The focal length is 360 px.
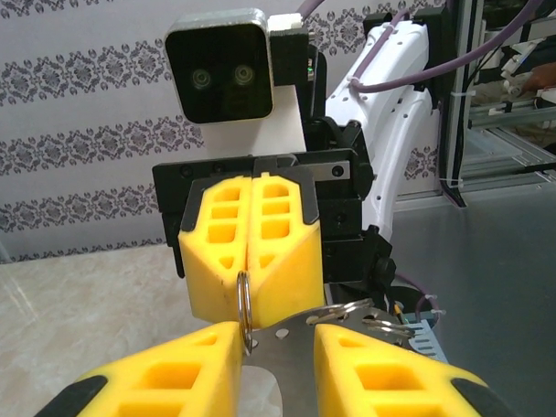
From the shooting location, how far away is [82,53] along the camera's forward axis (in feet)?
2.038

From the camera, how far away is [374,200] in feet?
1.343

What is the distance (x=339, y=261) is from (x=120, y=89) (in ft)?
2.033

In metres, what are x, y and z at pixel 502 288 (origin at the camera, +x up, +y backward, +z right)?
(-0.115, -0.512, 0.322)

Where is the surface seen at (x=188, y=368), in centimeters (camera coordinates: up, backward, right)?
(-3.3, -7.3, -1.8)

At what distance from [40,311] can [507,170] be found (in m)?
0.978

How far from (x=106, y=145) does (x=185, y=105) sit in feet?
2.076

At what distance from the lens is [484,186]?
0.759 m

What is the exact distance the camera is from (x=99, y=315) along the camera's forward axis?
0.578 m

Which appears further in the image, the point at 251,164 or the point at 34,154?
the point at 34,154

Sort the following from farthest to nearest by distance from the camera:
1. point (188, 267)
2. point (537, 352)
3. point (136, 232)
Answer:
point (136, 232) > point (537, 352) > point (188, 267)

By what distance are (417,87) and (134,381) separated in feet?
1.457

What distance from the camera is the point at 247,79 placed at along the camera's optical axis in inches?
5.90

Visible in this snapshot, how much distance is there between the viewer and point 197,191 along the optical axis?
0.478 ft

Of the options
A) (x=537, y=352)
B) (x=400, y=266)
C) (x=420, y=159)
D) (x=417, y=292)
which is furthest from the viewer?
(x=420, y=159)

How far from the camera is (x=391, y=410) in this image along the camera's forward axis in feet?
0.197

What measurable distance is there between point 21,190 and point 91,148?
20.0cm

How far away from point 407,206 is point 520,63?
0.808 meters

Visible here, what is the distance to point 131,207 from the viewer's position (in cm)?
77.4

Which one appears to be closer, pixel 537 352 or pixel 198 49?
pixel 198 49

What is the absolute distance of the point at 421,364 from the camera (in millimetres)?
70

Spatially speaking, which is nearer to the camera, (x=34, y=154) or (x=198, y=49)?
(x=198, y=49)

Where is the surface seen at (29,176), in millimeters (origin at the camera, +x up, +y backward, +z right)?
(66, -739, -518)
